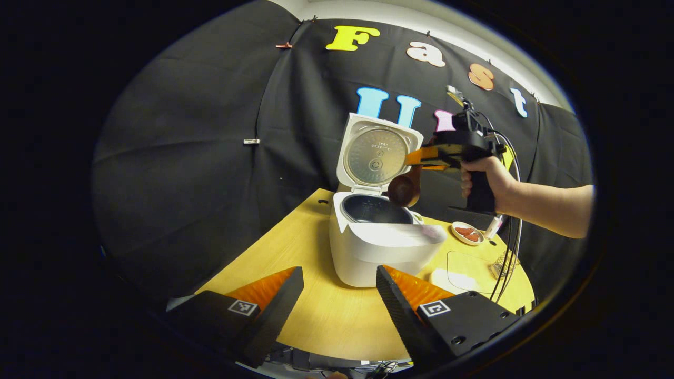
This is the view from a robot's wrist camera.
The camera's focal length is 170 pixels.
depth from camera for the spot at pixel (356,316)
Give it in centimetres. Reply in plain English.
The estimated depth of the spot at pixel (356,316) from the camera is 25 centimetres.
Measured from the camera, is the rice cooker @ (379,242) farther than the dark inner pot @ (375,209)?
No
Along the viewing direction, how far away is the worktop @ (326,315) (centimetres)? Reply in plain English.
The worktop @ (326,315) appears at a camera distance of 25 centimetres.
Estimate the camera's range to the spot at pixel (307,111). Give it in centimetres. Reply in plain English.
The spot at pixel (307,111) sits 77 centimetres from the camera.
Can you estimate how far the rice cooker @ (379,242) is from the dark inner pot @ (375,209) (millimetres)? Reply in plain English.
The rice cooker @ (379,242) lies at a distance from the dark inner pot @ (375,209) of about 289 millimetres.
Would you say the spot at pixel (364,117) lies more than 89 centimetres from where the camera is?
No
